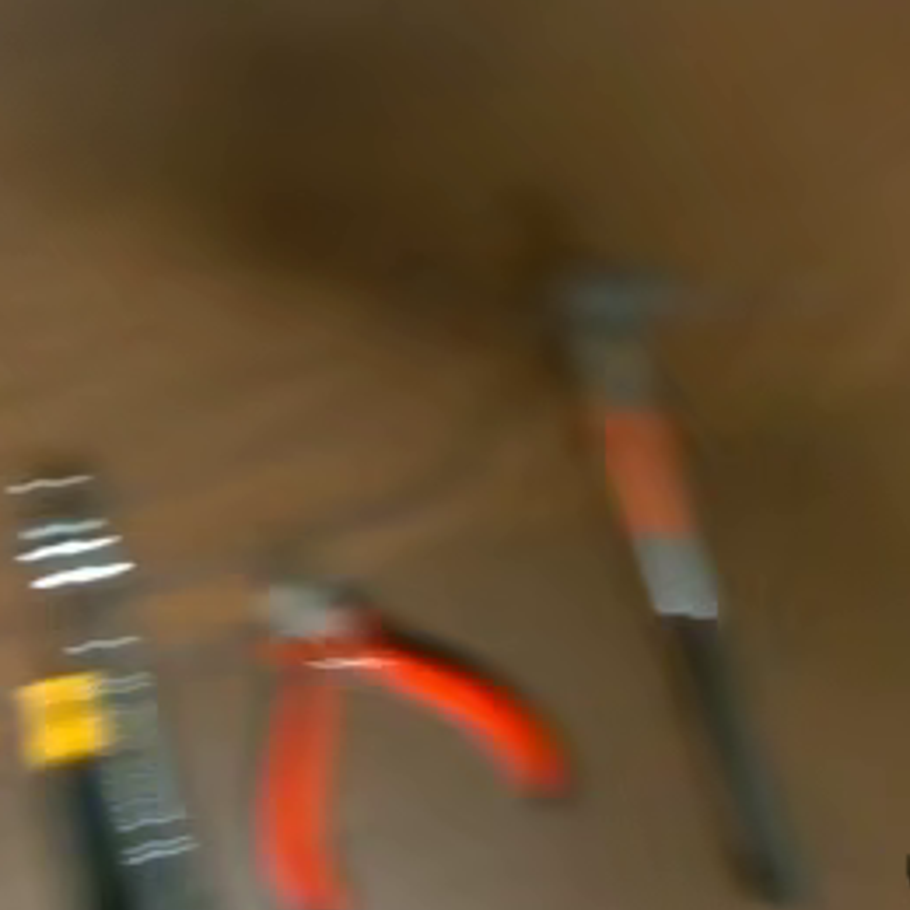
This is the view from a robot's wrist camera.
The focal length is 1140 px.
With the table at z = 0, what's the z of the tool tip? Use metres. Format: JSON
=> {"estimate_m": 0.232}
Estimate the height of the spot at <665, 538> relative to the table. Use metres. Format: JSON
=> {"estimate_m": 0.000}
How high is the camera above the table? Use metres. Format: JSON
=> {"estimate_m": 0.332}
